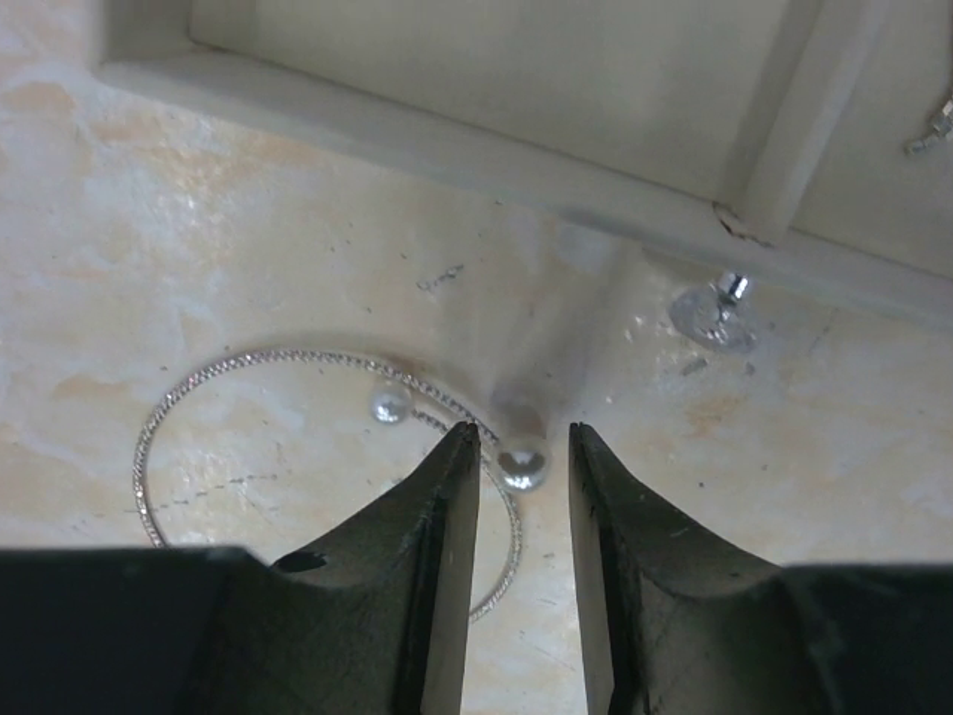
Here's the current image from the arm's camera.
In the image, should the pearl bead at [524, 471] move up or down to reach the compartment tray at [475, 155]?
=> up
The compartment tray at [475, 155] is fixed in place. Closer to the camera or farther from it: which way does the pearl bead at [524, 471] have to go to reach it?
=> closer
